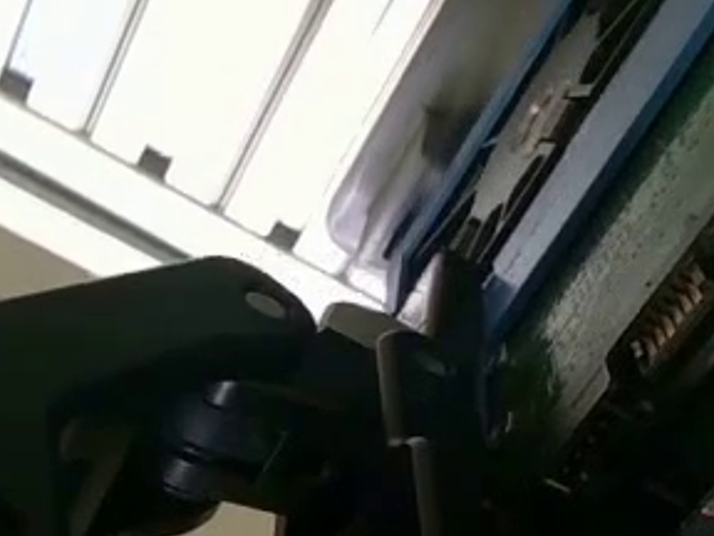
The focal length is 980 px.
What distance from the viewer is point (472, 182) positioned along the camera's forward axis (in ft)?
0.608

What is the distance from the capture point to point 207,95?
277 mm

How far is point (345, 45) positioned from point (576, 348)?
0.560 ft

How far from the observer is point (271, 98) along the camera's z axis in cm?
27.5

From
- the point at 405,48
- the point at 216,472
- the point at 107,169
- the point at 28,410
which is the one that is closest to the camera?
the point at 28,410

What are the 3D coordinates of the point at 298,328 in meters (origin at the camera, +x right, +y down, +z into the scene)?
(-0.006, 0.007, 0.107)

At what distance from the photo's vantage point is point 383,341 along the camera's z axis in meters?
0.116

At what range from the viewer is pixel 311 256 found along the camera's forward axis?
0.292 meters

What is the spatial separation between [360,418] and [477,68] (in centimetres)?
17.5

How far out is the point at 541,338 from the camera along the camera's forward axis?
0.121 meters

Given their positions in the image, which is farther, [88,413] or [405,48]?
[405,48]

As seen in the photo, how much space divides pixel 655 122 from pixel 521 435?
0.136ft

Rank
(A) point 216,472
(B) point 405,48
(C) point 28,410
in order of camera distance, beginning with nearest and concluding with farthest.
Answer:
(C) point 28,410 < (A) point 216,472 < (B) point 405,48

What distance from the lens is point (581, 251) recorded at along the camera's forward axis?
0.122 meters

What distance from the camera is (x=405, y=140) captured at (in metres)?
0.271

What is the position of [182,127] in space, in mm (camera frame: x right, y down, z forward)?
(-47, -37, 282)

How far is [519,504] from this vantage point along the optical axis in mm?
90

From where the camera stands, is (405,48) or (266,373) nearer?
(266,373)

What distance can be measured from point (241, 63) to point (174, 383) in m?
0.190

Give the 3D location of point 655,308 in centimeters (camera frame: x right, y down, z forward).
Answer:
(3.2, 0.4, 10.2)

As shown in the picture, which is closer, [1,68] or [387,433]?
[387,433]

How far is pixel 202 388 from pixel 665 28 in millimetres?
73
